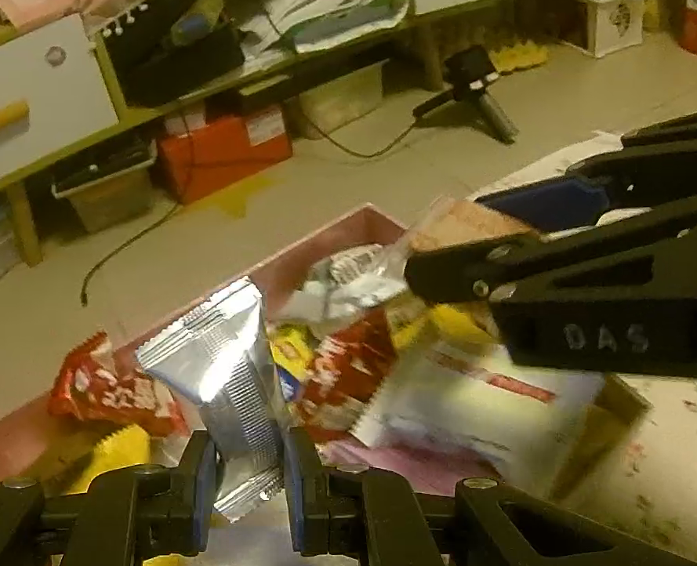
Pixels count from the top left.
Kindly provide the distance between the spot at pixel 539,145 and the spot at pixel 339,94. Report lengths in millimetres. 386 millimetres.
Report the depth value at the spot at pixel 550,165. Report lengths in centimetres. 42.6 centimetres.
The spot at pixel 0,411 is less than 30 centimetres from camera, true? Nope.
